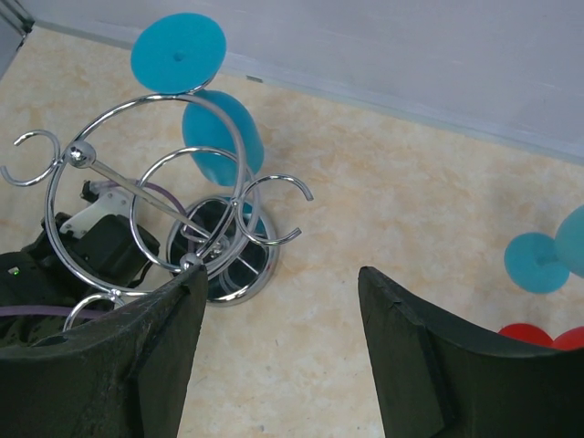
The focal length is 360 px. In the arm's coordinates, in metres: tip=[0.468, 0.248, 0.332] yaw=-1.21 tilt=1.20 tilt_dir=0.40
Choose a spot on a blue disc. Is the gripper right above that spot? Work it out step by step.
Blue disc: pixel (179, 52)
Spot straight below the gripper: (308, 318)
Offset right in the image ≈ -0.088 m
Offset up in the image ≈ 0.182 m
Image right, in the arm's axes = (cos(yaw), sin(yaw)) = (cos(-1.21), sin(-1.21)) = (0.353, -0.936)
Image up, in the arm's axes = (-sin(yaw), cos(yaw)) = (0.936, 0.353)
Move = offset right × image right + offset up × image up = -0.088 × (0.353, -0.936) + 0.182 × (0.936, 0.353) = (0.139, 0.147) m
Target = tip + move = (0.468, 0.248) + (0.139, 0.147) = (0.607, 0.395) m
Distance to move = √(0.139² + 0.147²) = 0.202 m
Lined up (within 0.02 m)? 0.202 ≥ 0.02, so no
